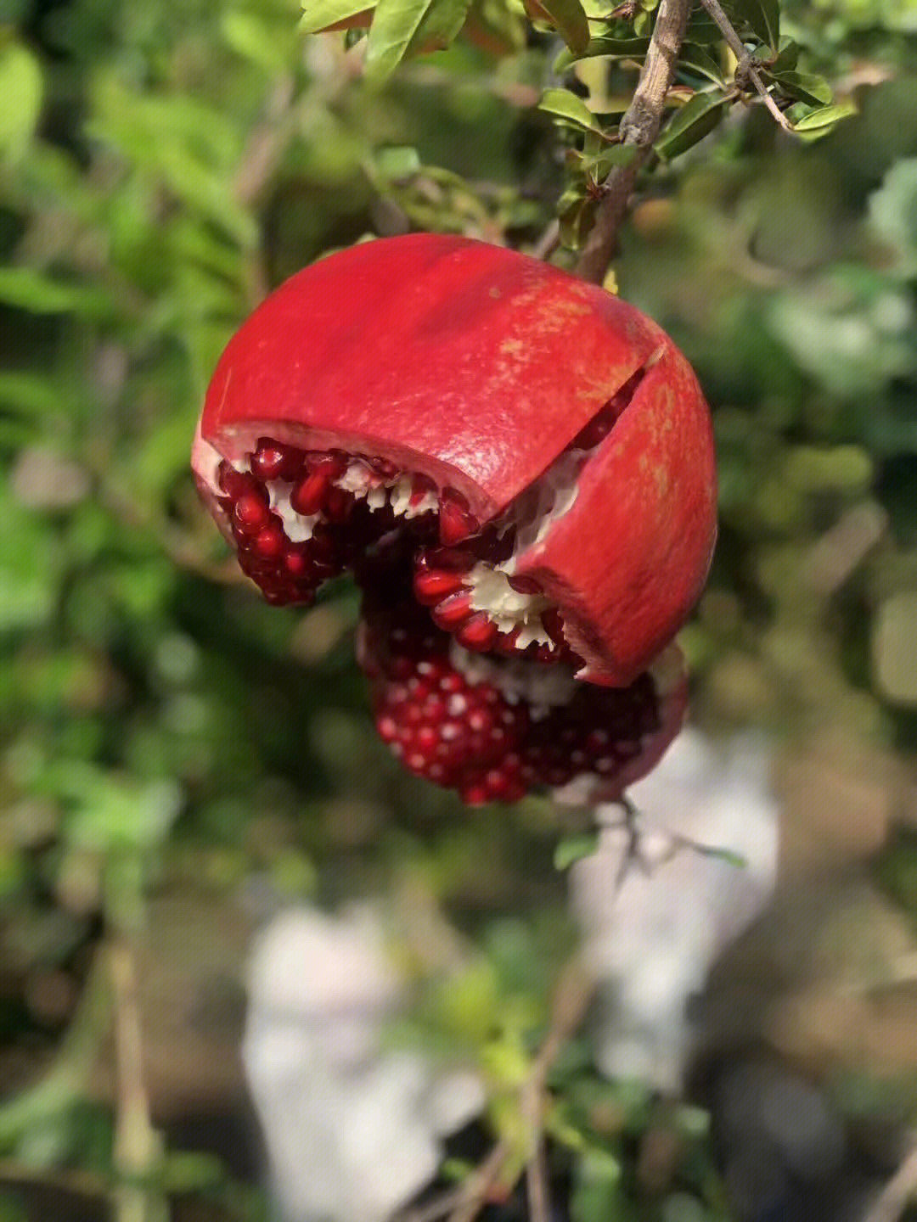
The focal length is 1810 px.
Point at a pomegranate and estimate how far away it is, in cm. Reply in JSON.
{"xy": [477, 502], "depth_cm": 29.4}
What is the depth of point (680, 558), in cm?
30.1
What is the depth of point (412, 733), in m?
0.375
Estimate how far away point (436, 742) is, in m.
0.372
